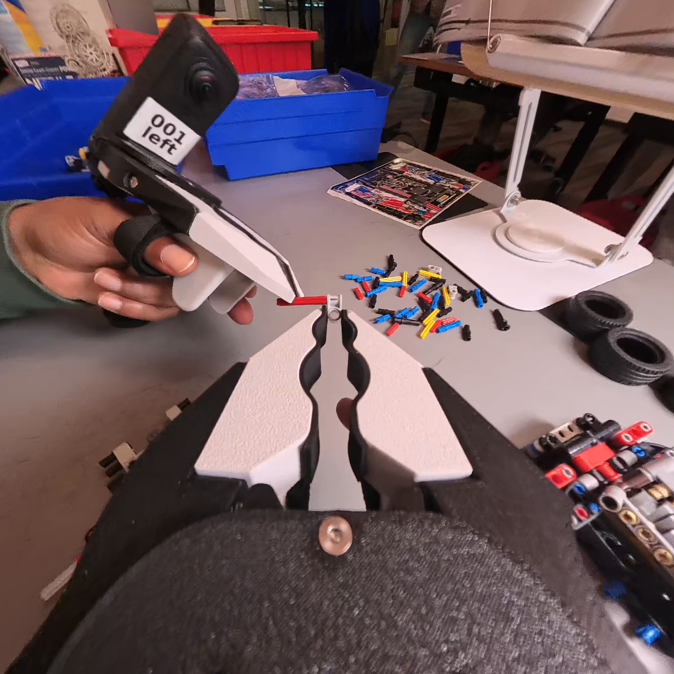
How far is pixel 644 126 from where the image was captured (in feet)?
3.465

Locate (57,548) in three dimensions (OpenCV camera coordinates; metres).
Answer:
(-0.150, 0.114, 0.152)

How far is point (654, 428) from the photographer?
0.642ft

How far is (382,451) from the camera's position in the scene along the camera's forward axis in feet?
0.222

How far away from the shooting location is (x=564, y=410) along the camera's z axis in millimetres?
205

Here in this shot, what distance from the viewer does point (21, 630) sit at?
0.132m

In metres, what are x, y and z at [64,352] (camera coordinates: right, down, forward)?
(-0.228, 0.013, 0.237)

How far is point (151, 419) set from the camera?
0.199 metres

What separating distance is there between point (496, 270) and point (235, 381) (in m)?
0.309

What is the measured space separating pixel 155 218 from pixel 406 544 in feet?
0.609

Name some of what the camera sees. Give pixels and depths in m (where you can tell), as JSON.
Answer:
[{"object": "small grey connector", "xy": [334, 304]}, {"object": "table", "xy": [109, 364], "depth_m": 0.228}, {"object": "red axle", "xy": [308, 300], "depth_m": 0.157}]

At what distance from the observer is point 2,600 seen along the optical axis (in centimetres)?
13.9

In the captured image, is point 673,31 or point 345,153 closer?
point 673,31

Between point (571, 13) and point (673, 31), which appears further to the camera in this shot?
point (571, 13)

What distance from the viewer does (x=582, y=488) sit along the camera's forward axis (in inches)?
5.80

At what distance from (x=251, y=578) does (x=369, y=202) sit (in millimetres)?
441

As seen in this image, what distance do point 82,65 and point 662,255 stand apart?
197.1 centimetres

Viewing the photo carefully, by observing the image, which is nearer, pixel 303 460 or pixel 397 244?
pixel 303 460
